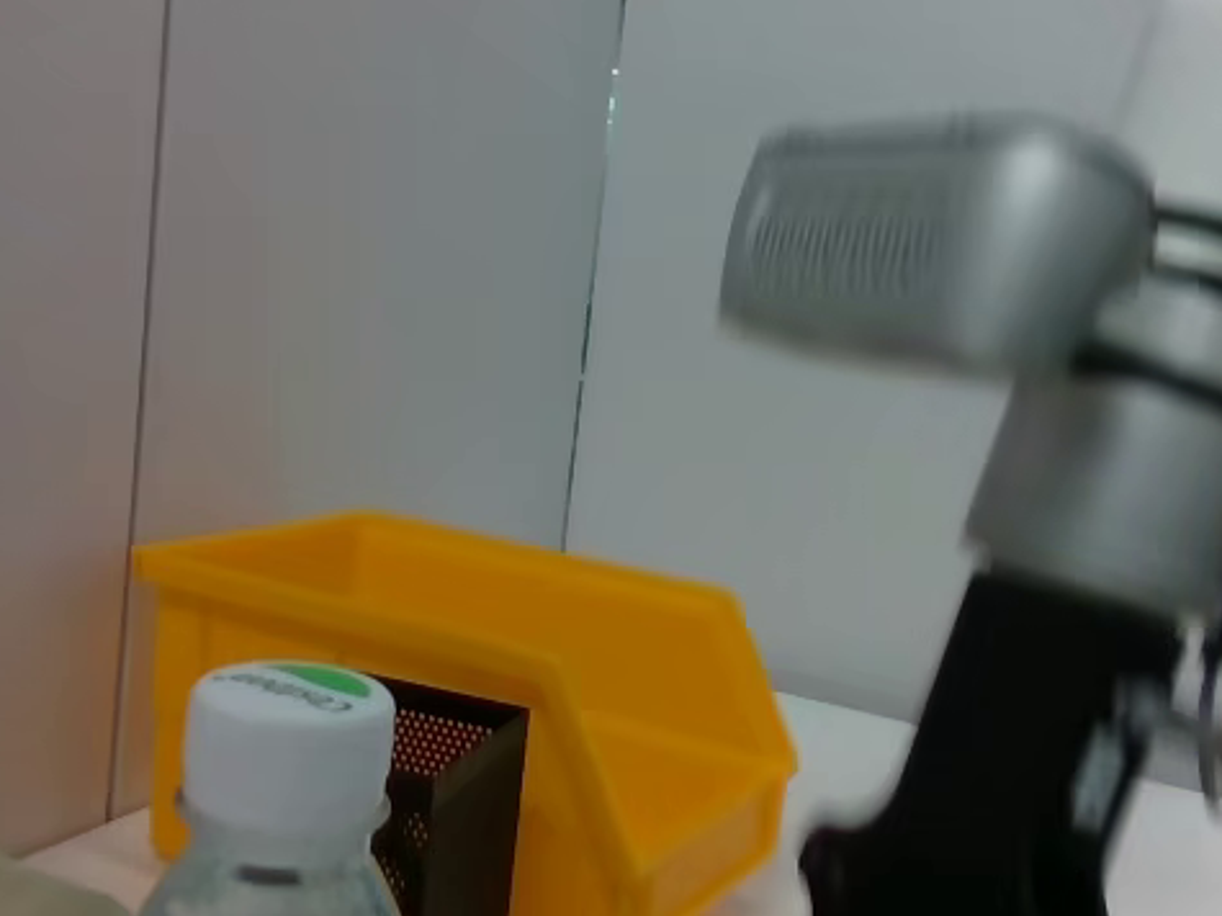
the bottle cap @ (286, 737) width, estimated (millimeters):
31
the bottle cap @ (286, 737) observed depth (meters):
0.229
